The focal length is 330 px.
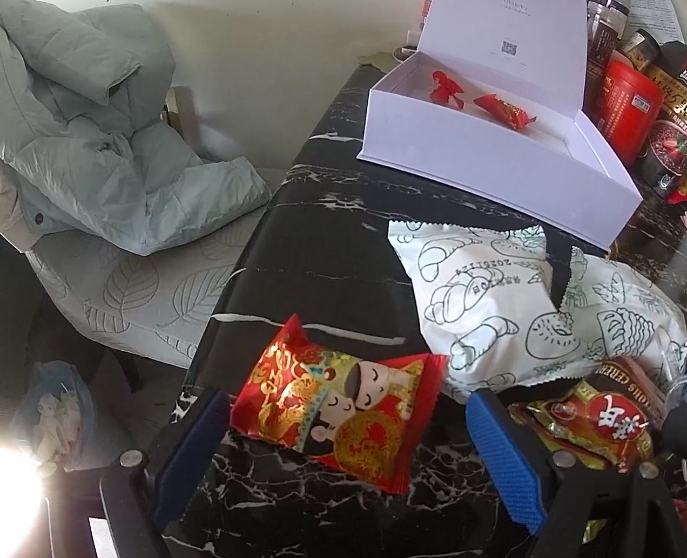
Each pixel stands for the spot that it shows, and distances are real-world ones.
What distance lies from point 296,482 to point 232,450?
0.029 m

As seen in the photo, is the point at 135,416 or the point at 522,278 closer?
the point at 522,278

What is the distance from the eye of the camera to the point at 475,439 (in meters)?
0.098

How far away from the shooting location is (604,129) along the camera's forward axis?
1.114 feet

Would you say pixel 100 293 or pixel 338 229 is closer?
pixel 338 229

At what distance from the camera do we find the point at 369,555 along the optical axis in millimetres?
91

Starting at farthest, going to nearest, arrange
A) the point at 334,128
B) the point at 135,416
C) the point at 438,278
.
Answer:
1. the point at 135,416
2. the point at 334,128
3. the point at 438,278

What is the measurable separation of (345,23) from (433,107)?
47.9 centimetres

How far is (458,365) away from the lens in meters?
0.113

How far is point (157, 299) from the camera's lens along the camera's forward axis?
0.482 metres

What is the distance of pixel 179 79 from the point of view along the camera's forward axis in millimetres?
614

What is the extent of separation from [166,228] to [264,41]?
0.425 meters

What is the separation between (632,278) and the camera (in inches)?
5.18

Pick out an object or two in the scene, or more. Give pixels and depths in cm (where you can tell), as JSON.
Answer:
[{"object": "black marble table", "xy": [337, 251], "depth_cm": 18.6}, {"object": "grey-green jacket", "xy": [73, 128]}, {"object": "plastic bag", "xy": [56, 413]}]

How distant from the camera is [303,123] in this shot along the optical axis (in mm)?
685

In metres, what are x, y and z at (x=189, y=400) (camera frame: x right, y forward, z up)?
(-0.068, 0.127, -0.053)

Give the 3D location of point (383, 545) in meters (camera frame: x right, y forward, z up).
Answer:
(0.015, 0.094, -0.099)

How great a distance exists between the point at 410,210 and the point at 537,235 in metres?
0.084
